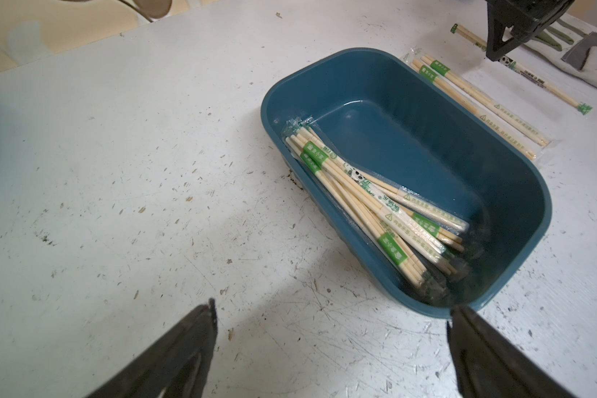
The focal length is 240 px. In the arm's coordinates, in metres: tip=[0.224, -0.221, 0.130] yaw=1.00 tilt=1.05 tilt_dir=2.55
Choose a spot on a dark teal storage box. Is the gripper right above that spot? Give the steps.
Dark teal storage box: at (420, 140)
Going straight down, the gripper lands at: (329, 333)
Gap right in the picture ~ 0.108 m
Gap up in the picture ~ 0.188 m
Picture right, in the arm's axes = (cos(yaw), sin(yaw)) = (cos(1.00), sin(1.00)) = (0.540, 0.841)
Picture up, in the arm's axes = (-sin(yaw), cos(yaw)) = (-0.841, 0.540)
Move = gap right * picture right + gap up * picture up = 0.108 * (0.540, 0.841) + 0.188 * (-0.841, 0.540) = (-0.100, 0.192) m
New position = tip + move = (0.224, -0.221) + (-0.100, 0.192) = (0.124, -0.029) m
Distance to move = sqrt((-0.100)**2 + 0.192**2) = 0.216 m
Lined up (within 0.02 m)? 0.216 >= 0.02, so no
